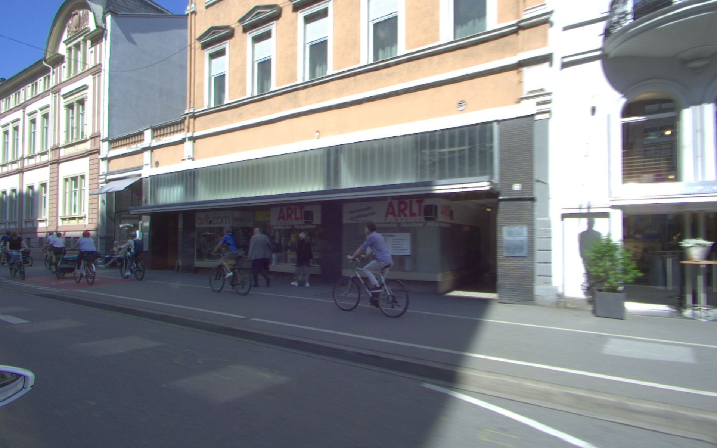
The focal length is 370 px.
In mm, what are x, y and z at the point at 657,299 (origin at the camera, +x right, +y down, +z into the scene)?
(8134, 1802, 10002)

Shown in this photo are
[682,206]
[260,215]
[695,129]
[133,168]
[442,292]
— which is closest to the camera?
[695,129]

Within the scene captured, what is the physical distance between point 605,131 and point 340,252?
24.1ft

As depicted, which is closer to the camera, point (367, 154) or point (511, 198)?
point (511, 198)

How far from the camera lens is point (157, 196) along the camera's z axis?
16.6 m

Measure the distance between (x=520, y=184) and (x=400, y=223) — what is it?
3.24 m

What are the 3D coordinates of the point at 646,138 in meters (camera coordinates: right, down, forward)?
(9.21, -2.85, 11.74)

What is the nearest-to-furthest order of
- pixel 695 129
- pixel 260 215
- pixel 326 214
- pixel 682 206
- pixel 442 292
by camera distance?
pixel 695 129 → pixel 682 206 → pixel 442 292 → pixel 326 214 → pixel 260 215

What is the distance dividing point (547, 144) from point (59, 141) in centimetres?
2718

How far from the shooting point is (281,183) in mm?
13886

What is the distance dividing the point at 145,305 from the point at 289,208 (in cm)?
548

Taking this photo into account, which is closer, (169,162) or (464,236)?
(464,236)

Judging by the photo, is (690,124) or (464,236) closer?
(690,124)

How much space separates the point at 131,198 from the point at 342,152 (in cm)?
1511

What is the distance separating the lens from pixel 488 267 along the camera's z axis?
48.7 ft

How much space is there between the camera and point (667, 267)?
30.2 ft

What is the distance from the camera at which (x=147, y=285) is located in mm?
11755

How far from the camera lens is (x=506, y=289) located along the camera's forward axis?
871cm

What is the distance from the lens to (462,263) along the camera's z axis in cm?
1145

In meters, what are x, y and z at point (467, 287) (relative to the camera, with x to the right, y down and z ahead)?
(3.53, 1.76, 11.94)

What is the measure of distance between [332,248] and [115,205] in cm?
1459

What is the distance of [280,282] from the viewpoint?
1235 centimetres

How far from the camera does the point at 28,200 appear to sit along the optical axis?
25.1 meters
